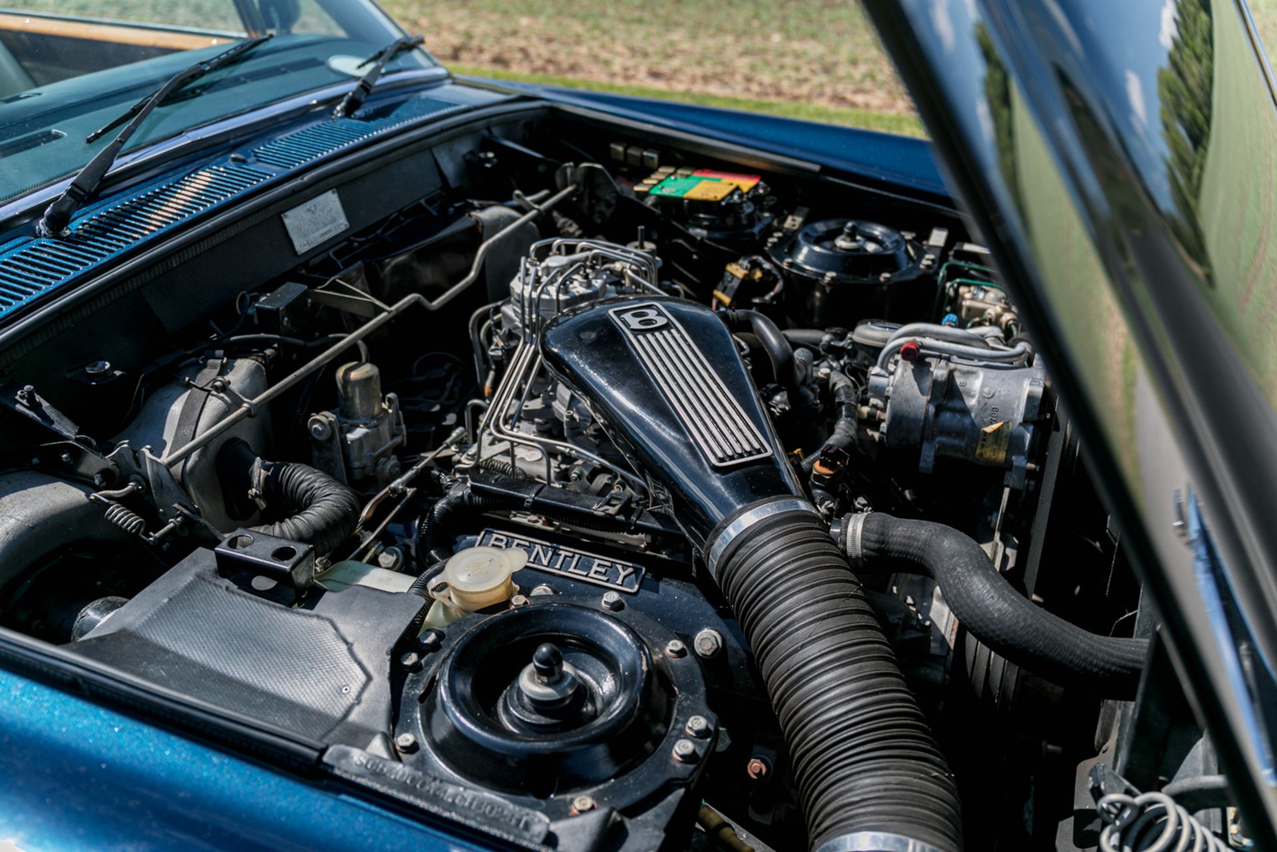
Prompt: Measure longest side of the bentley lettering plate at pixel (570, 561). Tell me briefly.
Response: Maybe 0.5 feet.

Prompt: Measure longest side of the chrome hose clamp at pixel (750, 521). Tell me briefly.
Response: Maybe 0.3 feet.

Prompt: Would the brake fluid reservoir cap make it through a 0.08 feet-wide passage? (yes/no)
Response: no

